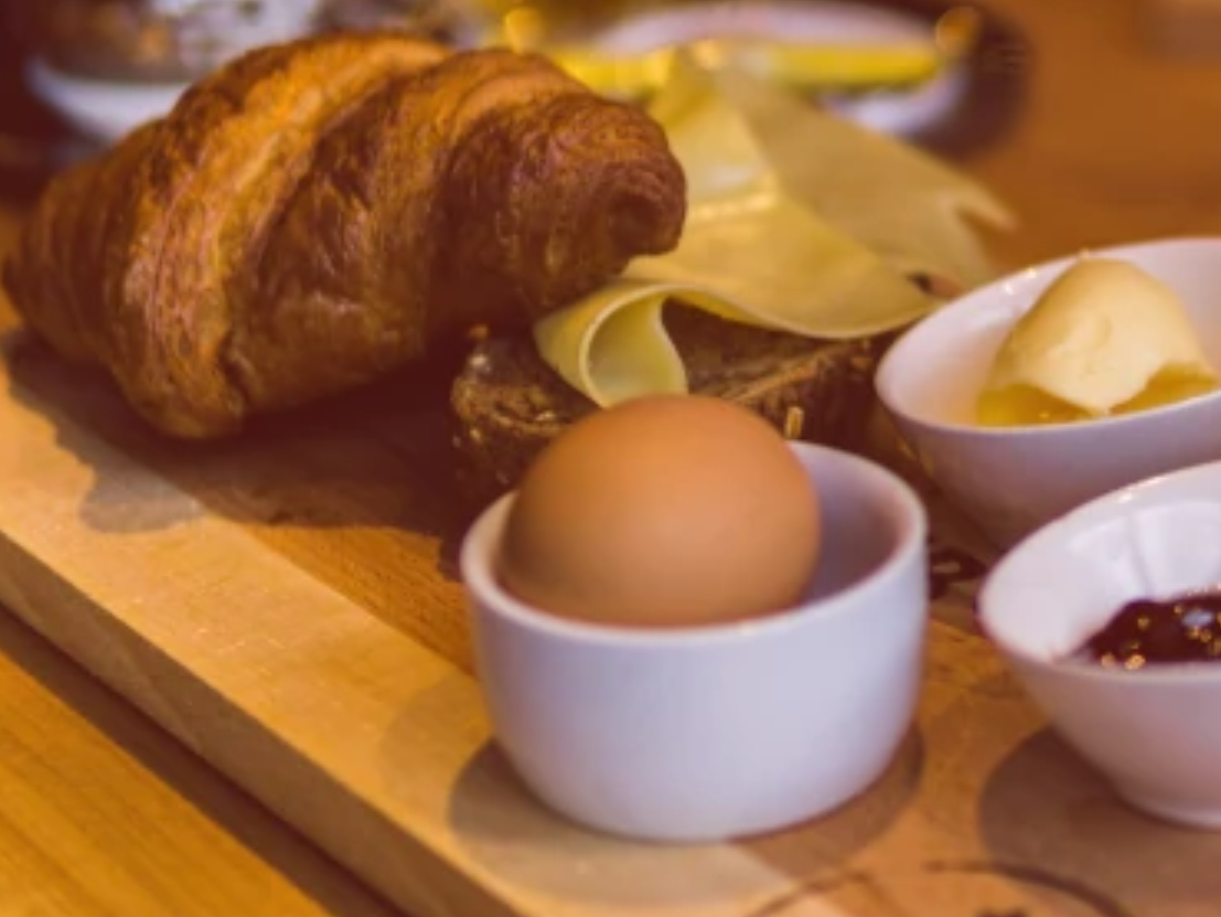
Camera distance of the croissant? 80.1 centimetres
